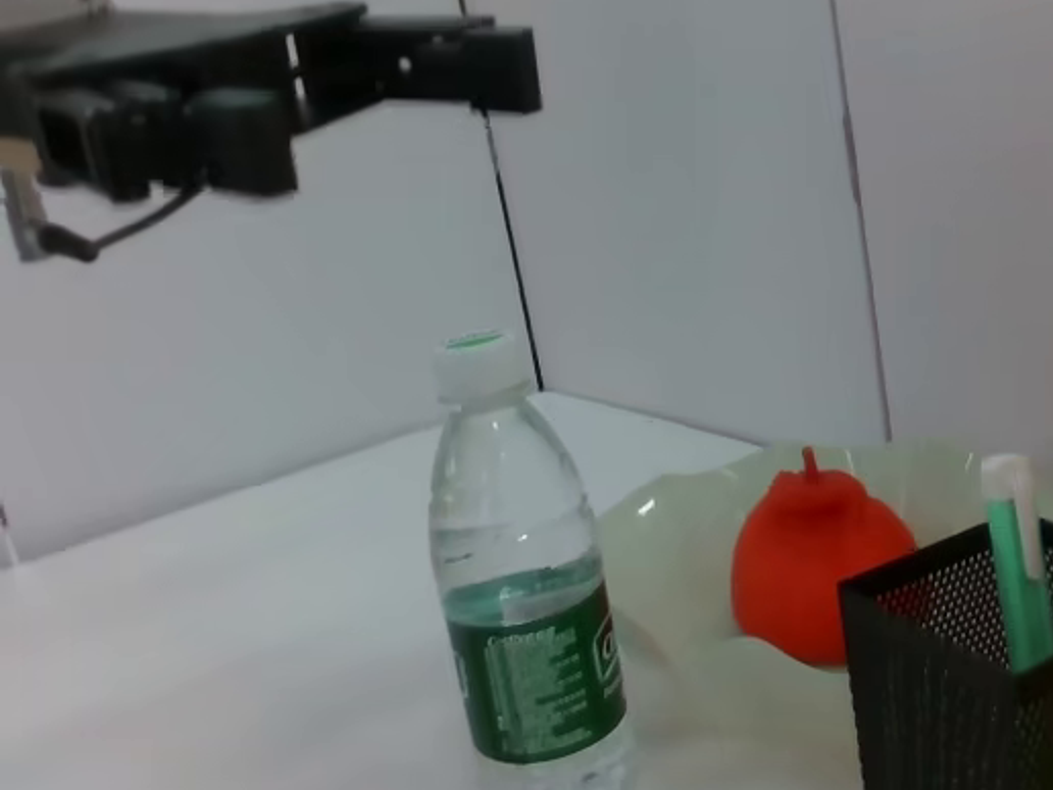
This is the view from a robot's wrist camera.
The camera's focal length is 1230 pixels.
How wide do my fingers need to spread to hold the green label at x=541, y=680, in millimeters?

~56 mm

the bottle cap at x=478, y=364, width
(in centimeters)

~2.9 cm

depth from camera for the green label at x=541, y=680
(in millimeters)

~430 mm

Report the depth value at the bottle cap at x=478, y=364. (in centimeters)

~41.9 cm

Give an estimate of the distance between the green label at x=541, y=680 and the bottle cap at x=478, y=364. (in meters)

~0.112 m

